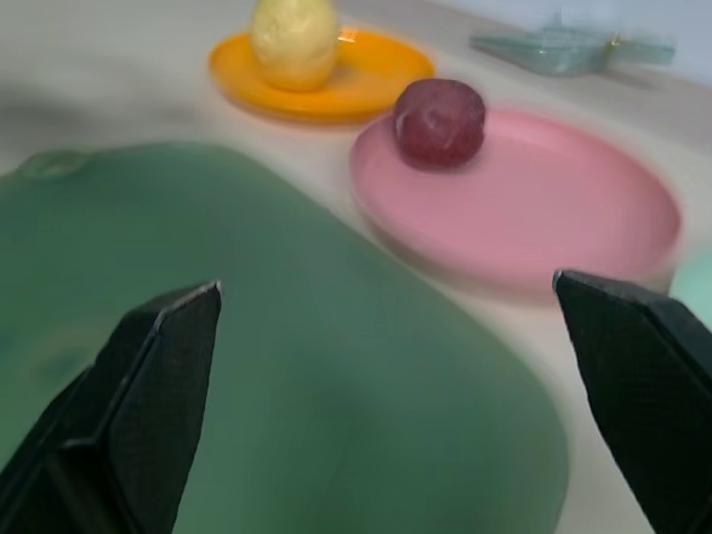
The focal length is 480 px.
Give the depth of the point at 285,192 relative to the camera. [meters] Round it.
0.29
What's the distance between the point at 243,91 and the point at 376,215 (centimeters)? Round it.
18
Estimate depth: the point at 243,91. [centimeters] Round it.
37
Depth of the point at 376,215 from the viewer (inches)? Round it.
10
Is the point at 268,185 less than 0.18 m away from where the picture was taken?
No
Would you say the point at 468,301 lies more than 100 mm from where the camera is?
Yes
